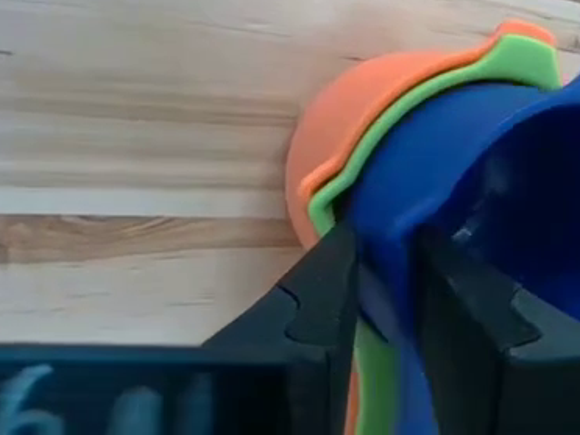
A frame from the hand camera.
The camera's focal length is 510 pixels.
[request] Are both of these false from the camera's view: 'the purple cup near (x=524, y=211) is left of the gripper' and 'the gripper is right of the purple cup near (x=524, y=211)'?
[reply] yes
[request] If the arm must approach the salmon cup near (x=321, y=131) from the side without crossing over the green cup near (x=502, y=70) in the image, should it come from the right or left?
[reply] left
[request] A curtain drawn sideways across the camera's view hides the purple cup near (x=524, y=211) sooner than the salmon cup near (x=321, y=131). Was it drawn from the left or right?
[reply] right
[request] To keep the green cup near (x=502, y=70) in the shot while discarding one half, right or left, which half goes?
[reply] left
